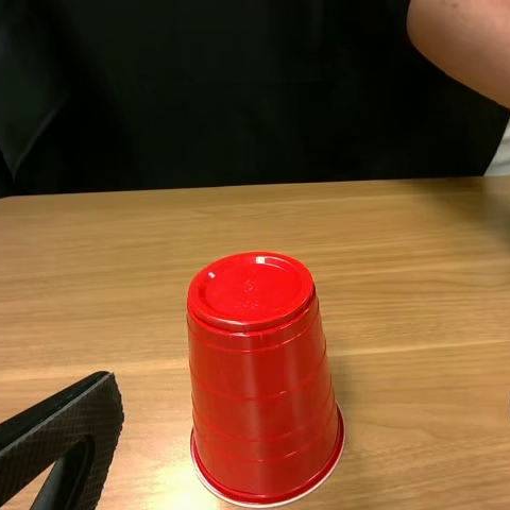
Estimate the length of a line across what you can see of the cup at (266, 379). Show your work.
Real size ~ 7.1 cm
Endpoints: (191, 382), (330, 377)
Size in the image = sqrt((330 - 191)**2 + (382 - 377)**2) = 139 px
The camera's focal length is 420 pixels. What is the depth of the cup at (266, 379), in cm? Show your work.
Depth = focal length * real size / size in the image = 420 * 7.1 / 139 = 21.5 cm
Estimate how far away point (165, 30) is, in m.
0.585
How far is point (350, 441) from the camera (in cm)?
25.4
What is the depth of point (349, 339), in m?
0.332
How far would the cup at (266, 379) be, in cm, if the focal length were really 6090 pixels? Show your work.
Depth = focal length * real size / size in the image = 6090 * 7.1 / 139 = 311.1 cm
